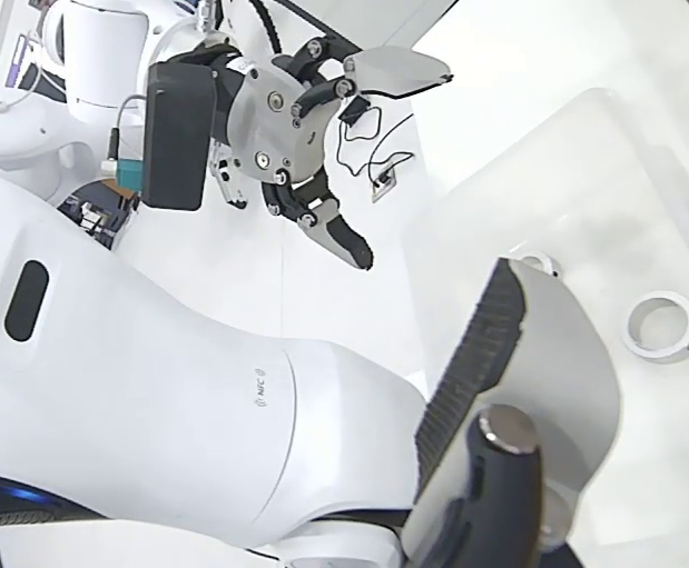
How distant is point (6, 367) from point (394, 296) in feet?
4.41

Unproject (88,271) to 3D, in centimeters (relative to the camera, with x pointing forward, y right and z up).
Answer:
(40.8, -21.3, 0.9)

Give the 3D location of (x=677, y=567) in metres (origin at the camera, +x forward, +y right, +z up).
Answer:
(0.353, 0.200, -0.173)

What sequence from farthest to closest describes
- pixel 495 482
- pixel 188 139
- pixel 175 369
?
1. pixel 175 369
2. pixel 188 139
3. pixel 495 482

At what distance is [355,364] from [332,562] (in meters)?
0.20

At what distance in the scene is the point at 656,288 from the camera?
1.412 feet

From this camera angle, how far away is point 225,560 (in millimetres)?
1779

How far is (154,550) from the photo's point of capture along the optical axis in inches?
85.68

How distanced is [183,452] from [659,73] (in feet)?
1.69

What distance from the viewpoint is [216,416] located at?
45.2cm

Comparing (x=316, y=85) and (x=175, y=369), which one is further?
(x=175, y=369)

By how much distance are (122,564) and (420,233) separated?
248.3cm

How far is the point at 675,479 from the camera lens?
374 mm

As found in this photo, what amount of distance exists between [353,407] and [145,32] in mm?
373

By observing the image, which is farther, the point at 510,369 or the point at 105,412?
the point at 105,412

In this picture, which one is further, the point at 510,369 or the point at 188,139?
the point at 188,139

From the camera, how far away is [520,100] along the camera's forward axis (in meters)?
0.61

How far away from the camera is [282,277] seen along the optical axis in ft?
7.39

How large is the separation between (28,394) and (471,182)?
39.6 cm

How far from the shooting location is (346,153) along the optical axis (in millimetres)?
2154

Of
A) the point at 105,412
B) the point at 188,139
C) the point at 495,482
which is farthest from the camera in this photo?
the point at 105,412

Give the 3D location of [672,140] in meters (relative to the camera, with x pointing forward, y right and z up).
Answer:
(0.463, 0.254, 0.112)

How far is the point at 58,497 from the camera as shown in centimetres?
37.3
